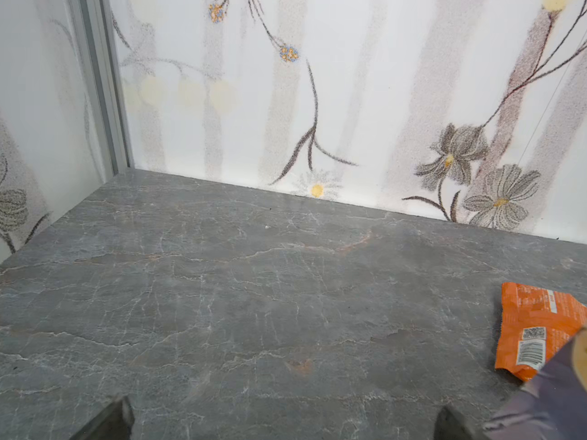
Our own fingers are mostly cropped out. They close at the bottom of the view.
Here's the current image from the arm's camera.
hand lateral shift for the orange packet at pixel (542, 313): Right by 232 millimetres
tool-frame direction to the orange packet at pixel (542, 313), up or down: Down
